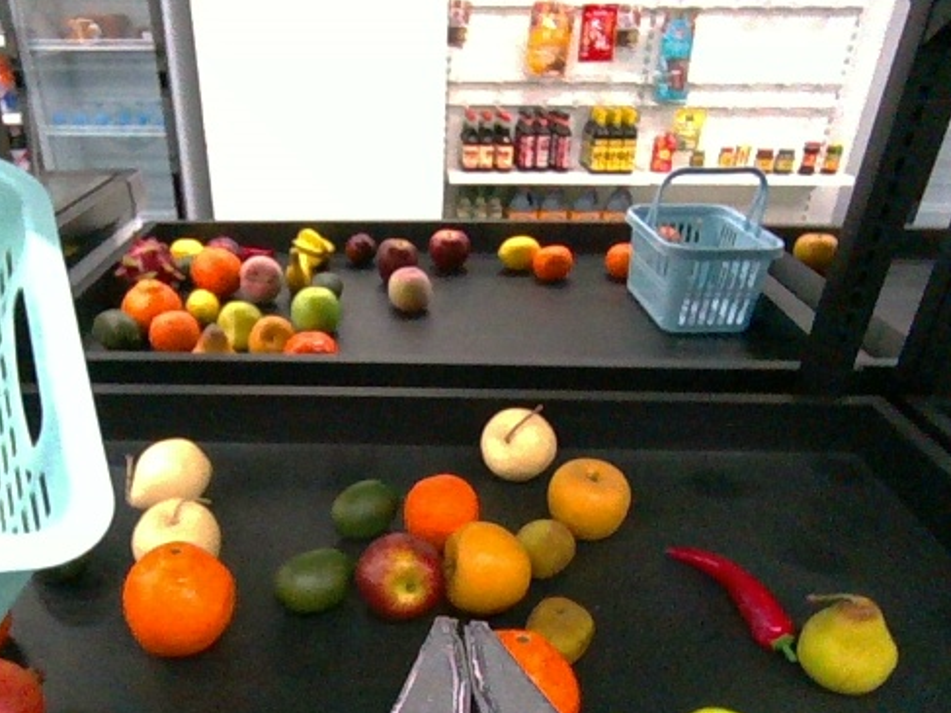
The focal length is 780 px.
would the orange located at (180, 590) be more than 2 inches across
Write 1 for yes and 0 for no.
1

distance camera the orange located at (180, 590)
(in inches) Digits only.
25.4

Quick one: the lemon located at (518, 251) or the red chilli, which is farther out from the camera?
lemon

